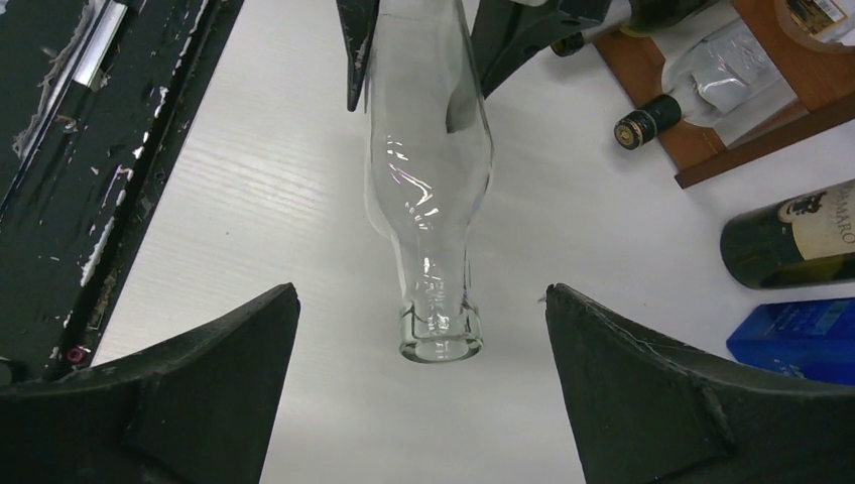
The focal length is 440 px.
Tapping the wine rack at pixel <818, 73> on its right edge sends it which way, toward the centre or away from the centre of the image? toward the centre
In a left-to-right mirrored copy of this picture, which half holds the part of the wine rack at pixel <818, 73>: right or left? left
